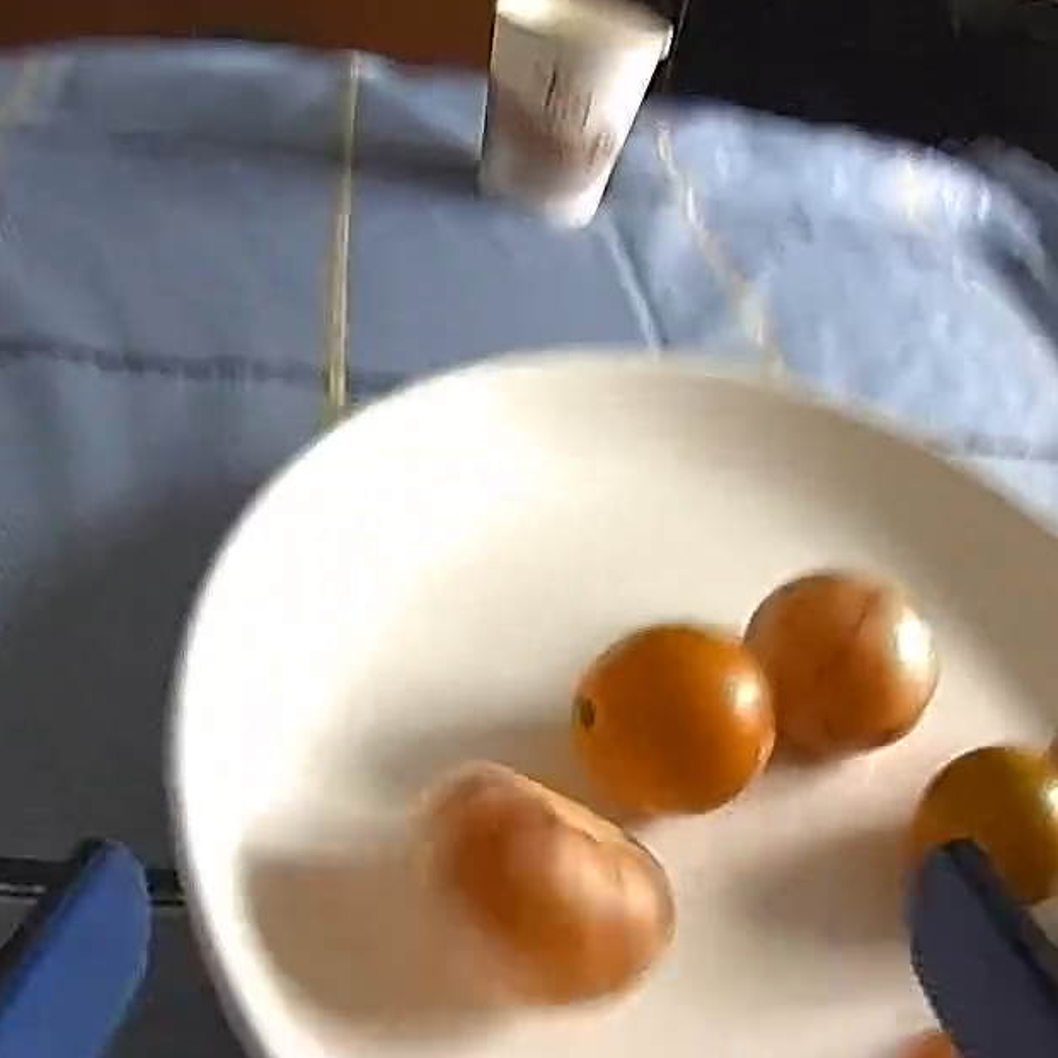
- Viewed upside down, would the tan fruit near <551, 883> look higher in the photo than the paper cup?
[1] no
[2] yes
- 2
- Does the tan fruit near <551, 883> fail to be nearer the camera than the paper cup?
[1] no
[2] yes
- 1
